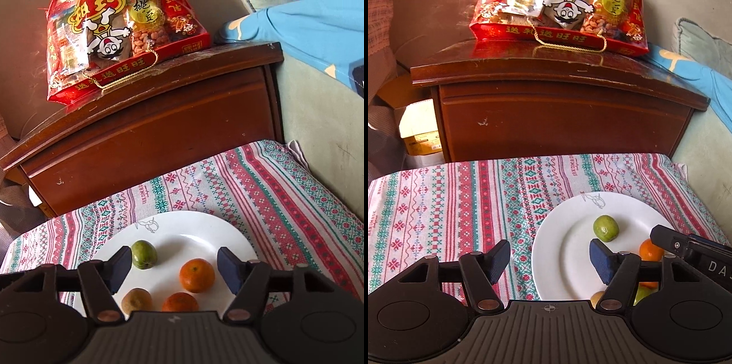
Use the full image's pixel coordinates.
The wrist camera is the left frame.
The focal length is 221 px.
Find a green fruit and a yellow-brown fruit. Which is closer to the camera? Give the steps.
Green fruit: at (144, 255), depth: about 22.2 cm
Yellow-brown fruit: at (136, 301), depth: about 18.5 cm
Compare the depths: 18.5 < 22.2
Answer: yellow-brown fruit
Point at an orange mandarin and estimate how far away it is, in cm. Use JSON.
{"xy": [196, 275], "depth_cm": 18.6}
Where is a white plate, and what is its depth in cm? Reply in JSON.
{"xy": [191, 227], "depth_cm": 25.2}
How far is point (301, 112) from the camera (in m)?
0.248
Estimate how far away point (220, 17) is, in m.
0.470
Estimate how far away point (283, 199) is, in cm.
24.2
